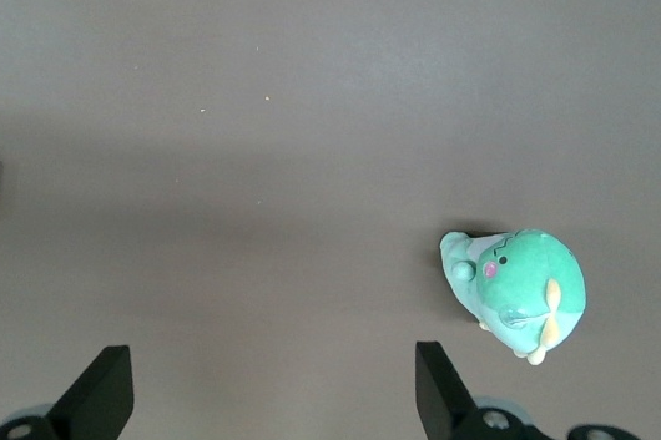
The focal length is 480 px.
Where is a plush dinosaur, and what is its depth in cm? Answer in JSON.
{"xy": [518, 281], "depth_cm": 46.6}
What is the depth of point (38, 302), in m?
0.659
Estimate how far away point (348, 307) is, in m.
0.648
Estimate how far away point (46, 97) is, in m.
0.614
